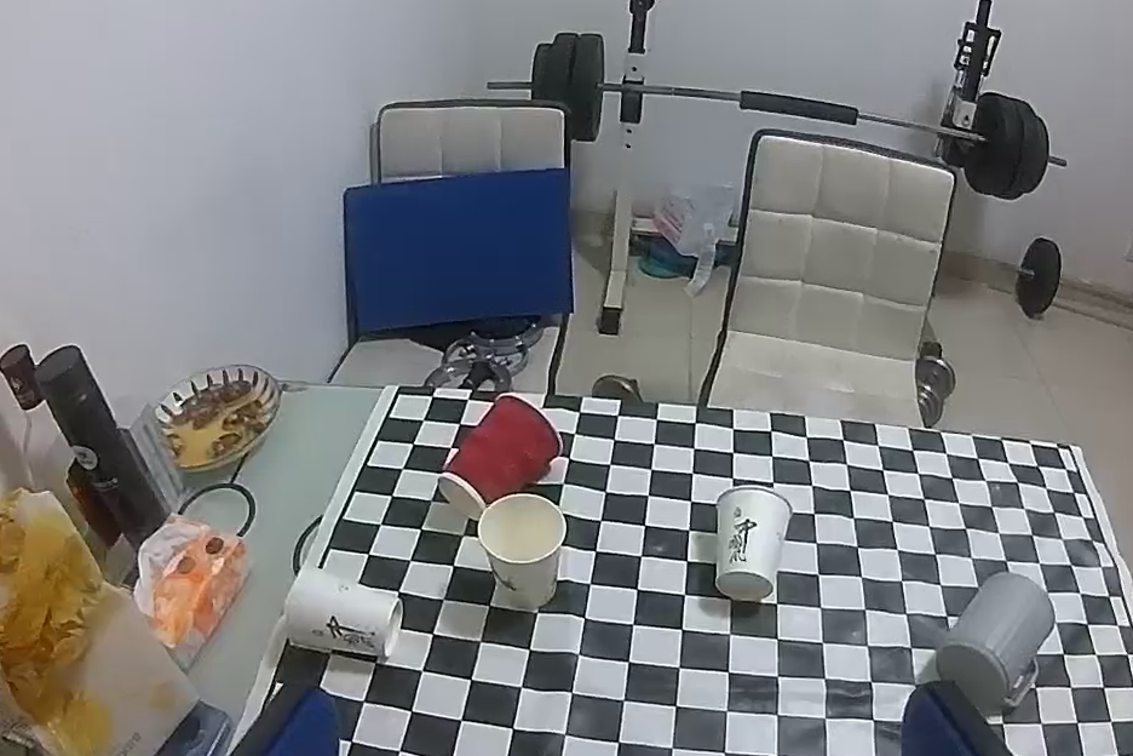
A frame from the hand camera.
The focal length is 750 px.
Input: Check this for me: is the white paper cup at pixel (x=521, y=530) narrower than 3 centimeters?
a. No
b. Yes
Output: a.
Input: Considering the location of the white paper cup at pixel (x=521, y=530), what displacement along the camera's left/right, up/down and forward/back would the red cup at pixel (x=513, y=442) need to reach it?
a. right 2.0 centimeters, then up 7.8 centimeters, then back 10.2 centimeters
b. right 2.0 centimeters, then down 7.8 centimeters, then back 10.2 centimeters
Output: b.
